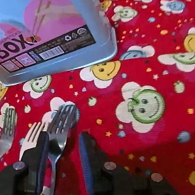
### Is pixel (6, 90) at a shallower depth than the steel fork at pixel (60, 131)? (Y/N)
N

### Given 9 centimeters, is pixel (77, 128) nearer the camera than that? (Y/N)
N

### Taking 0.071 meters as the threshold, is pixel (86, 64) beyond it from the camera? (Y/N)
Y

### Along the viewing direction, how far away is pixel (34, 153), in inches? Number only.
3.5

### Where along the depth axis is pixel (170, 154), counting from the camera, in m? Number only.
0.097

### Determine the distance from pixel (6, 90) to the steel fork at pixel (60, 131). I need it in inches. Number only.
4.5

